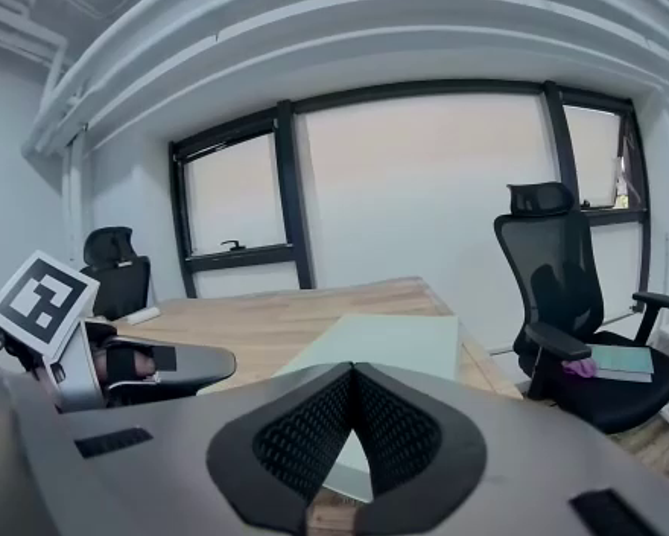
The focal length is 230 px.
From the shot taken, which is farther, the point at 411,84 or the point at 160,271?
the point at 160,271

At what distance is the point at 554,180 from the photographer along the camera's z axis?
36.38 inches

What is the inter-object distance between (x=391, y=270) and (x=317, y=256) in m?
0.42

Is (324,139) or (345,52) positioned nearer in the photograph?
(345,52)

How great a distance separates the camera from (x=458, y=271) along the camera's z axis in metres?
1.14

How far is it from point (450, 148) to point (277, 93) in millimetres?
964

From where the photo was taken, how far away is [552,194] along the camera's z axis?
697 mm

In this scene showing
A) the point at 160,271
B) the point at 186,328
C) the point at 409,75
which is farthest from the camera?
the point at 160,271

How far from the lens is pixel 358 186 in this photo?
1166mm

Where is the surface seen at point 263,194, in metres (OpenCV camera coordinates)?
(-0.413, -0.418, 1.269)

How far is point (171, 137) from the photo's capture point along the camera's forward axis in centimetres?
122.3

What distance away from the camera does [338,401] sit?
0.10m

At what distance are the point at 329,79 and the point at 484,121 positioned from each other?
864 millimetres

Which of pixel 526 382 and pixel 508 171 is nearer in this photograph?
pixel 526 382

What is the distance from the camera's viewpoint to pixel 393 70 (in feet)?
2.85

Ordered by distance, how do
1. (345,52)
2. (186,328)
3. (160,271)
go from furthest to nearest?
(160,271) > (345,52) > (186,328)

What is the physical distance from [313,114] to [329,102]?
112 mm

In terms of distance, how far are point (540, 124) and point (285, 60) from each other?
144.5 cm

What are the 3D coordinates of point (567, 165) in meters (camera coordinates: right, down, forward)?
(1.297, -0.554, 0.833)

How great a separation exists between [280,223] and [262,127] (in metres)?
0.56

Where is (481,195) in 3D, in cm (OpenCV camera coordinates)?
(77.7, -37.7, 103.9)

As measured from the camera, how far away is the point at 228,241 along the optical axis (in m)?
1.36

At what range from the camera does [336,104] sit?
1084 millimetres
